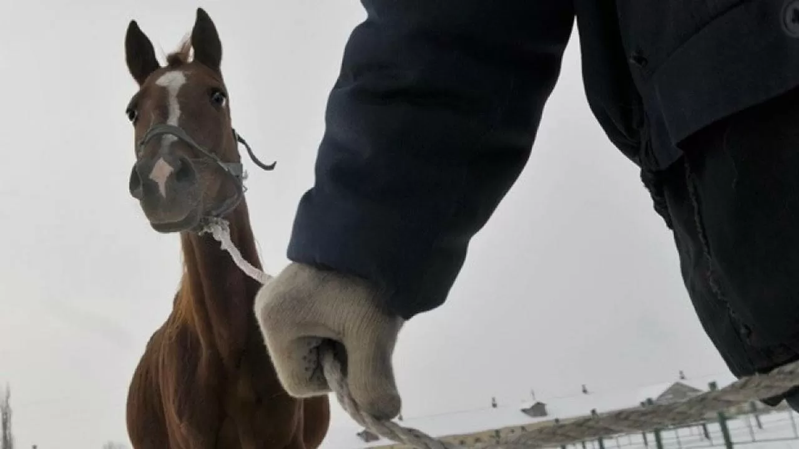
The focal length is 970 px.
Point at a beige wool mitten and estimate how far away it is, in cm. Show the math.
Location: (329, 318)
Edges: (270, 282), (399, 400)
Size in pixels = √((399 - 270)² + (400 - 282)²) = 175 px
Actual size ≈ 12.0 cm
Distance = focal length × actual size / size in pixels = 970 × 12.0 / 175 = 66.5 cm
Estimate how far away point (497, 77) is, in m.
0.689
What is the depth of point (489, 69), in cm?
68.6
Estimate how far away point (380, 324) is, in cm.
66.2
